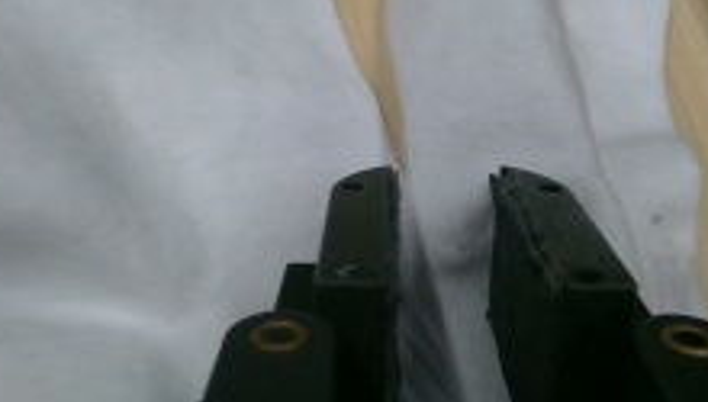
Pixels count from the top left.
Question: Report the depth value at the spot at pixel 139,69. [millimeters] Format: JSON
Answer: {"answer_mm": 128}

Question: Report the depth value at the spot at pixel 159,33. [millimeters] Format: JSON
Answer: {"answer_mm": 131}

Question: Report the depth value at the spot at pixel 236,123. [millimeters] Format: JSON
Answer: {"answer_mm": 126}

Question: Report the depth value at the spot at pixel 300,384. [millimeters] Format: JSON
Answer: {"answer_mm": 61}

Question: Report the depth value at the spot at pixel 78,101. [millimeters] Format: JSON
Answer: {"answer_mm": 124}

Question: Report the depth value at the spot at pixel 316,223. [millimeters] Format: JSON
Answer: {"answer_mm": 118}

